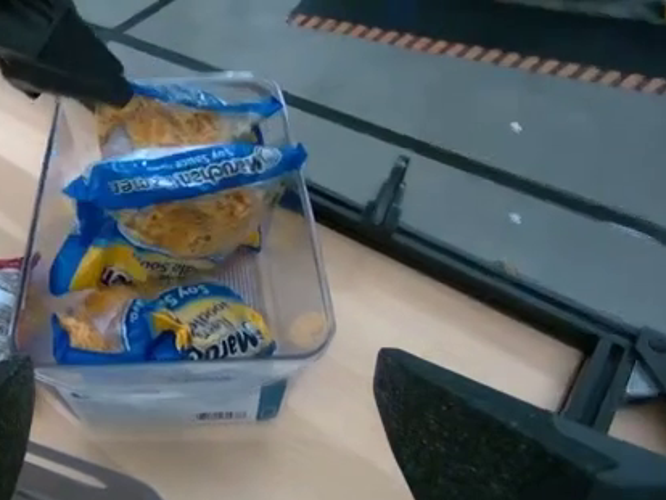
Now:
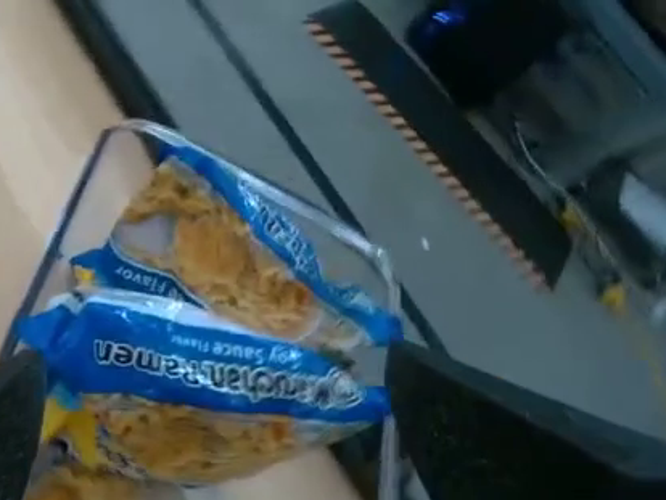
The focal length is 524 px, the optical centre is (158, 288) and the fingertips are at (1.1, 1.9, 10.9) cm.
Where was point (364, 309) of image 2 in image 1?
[250, 103]
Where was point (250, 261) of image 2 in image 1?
[171, 118]
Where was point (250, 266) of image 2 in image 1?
[173, 120]
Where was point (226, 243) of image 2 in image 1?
[153, 117]
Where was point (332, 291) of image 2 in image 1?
[229, 107]
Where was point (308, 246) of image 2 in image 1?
[206, 94]
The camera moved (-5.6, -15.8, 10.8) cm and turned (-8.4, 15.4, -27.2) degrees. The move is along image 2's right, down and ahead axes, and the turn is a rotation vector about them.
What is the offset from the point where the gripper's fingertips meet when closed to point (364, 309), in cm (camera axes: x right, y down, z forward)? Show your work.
Same point in image 1: (250, 103)
Lens distortion: small
With the camera's turn undone = (250, 103) rotated by (8.4, -15.4, 27.2) degrees = (209, 54)
Disparity in y = 54 − 309 = -255 px
Pixels from centre = 54 − 288 = -234 px
Depth = (focal length × move down − pixels from centre × move ahead) ÷ disparity = (524 × (-15.8) − (-234) × 10.8) ÷ (-255) = (-8279.2 − (-2527.2)) ÷ (-255) = -5752 ÷ (-255) = 22.6 cm
Right of the camera = (x − centre x) × depth ÷ focal length = (364 − 158) × 22.6 ÷ 524 = 8.9 cm
Down from the camera = (y − centre y) × depth ÷ focal length = (309 − 288) × 22.6 ÷ 524 = 0.9 cm
Offset = (right, down, depth) − fingertips = (8.9, 0.9, 22.6) − (1.1, 1.9, 10.9) = (7.8, -1.0, 11.7) cm
Would the fingertips close on that exact spot? no
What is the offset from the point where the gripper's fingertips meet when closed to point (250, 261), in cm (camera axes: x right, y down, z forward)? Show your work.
Same point in image 1: (171, 118)
Lens distortion: small
With the camera's turn undone = (171, 118) rotated by (8.4, -15.4, 27.2) degrees = (131, 22)
Disparity in y = 22 − 261 = -239 px
Pixels from centre = 22 − 288 = -266 px
Depth = (focal length × move down − pixels from centre × move ahead) ÷ disparity = (524 × (-15.8) − (-266) × 10.8) ÷ (-239) = (-8279.2 − (-2872.8)) ÷ (-239) = -5406.4 ÷ (-239) = 22.6 cm
Right of the camera = (x − centre x) × depth ÷ focal length = (250 − 158) × 22.6 ÷ 524 = 4.0 cm
Down from the camera = (y − centre y) × depth ÷ focal length = (261 − 288) × 22.6 ÷ 524 = -1.2 cm
Offset = (right, down, depth) − fingertips = (4.0, -1.2, 22.6) − (1.1, 1.9, 10.9) = (2.9, -3.1, 11.7) cm
Would the fingertips close on that exact spot? no
